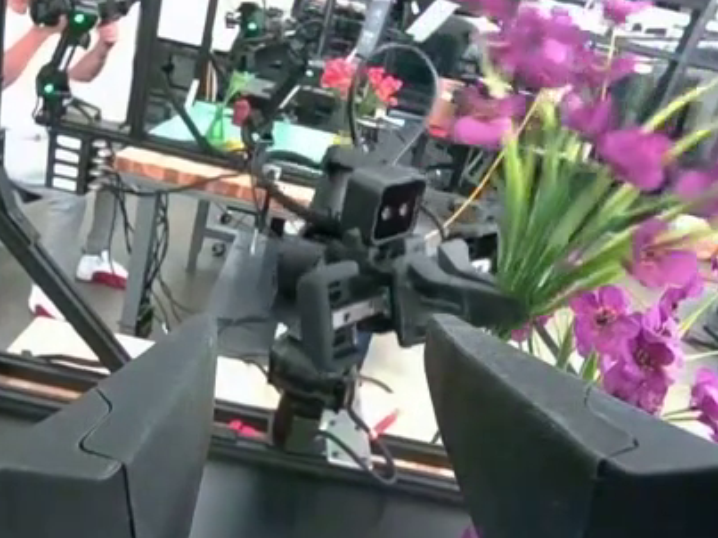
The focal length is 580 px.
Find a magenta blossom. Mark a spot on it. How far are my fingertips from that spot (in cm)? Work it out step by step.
Where the fingertips would meet: pixel (336, 343), depth ≈ 10.9 cm
Magenta blossom: pixel (661, 266), depth ≈ 27.4 cm
Ahead = object depth - fingertip depth = 27.4 - 10.9 = 16.5 cm
Right of the fingertips ≈ 17.2 cm
Down from the fingertips ≈ -0.8 cm
Straight-line distance = √(ahead² + right² + down²) = √(16.5² + 17.2² + (-0.8)²) = 23.8 cm
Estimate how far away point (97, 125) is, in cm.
172.4
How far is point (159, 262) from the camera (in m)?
1.805
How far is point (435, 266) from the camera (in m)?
0.364
